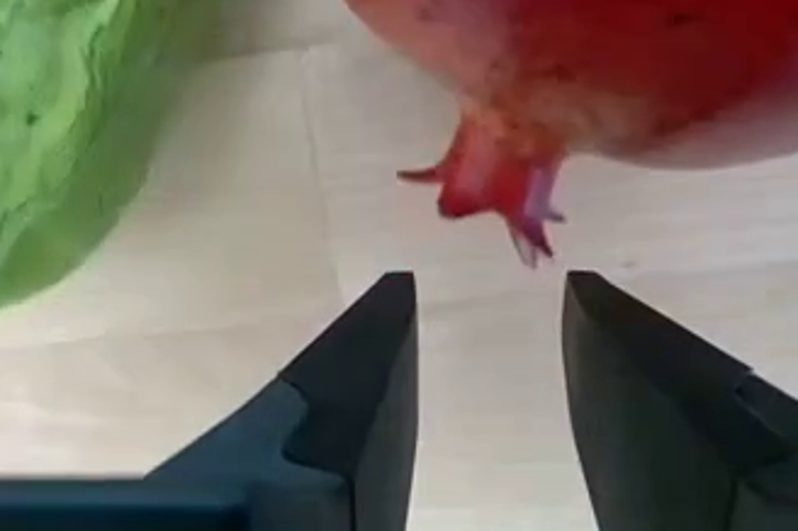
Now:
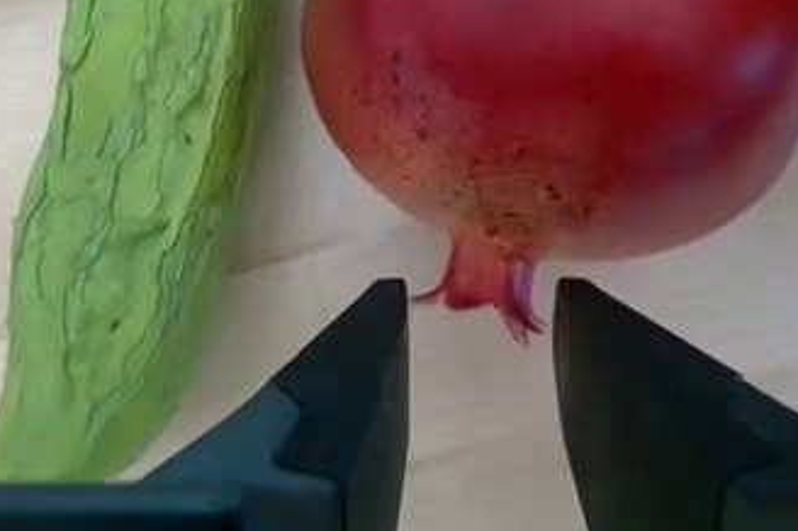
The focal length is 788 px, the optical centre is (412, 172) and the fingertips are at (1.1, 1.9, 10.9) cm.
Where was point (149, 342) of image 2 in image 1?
[76, 144]
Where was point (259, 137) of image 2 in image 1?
out of view
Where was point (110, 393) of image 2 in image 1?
[25, 202]
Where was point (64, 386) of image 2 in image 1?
out of view
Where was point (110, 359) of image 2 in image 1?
[25, 160]
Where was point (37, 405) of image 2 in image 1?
out of view
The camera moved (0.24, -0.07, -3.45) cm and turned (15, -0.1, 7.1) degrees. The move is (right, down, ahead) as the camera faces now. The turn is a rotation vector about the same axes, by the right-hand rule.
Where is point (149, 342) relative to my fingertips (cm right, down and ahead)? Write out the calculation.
Match in image 1: (76, 144)
Lens distortion: small
With the camera's turn undone = (76, 144) rotated by (-15, 0.1, -7.1) degrees = (79, 397)
Shift in x = 79 - 149 = -70 px
Pixels from centre = 79 - 412 = -333 px
Depth = (focal length × move right - pixels from centre × move ahead) / shift = (788 × 0.24 - (-333) × (-3.45)) / (-70) = (189.12 - 1148.85) / (-70) = -959.73 / (-70) = 13.7 cm
Right of the camera = (x - centre x) × depth / focal length = (149 - 412) × 13.7 / 788 = -4.6 cm
Down from the camera = (y - centre y) × depth / focal length = (342 - 172) × 13.7 / 788 = 3.0 cm
Offset = (right, down, depth) - fingertips = (-4.6, 3.0, 13.7) - (1.1, 1.9, 10.9) = (-5.7, 1.1, 2.8) cm
Between the fingers? no
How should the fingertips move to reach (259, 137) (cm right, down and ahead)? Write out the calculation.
Match in image 1: out of view, so can't triangulate
Depth ≈ 16.1 cm
Right of the camera = (x - centre x) × depth / focal length = (259 - 412) × 16.1 / 788 = -3.1 cm
Down from the camera = (y - centre y) × depth / focal length = (137 - 172) × 16.1 / 788 = -0.7 cm
Offset = (right, down, depth) - fingertips = (-3.1, -0.7, 16.1) - (1.1, 1.9, 10.9) = (-4.2, -2.6, 5.2) cm
Between the fingers? no
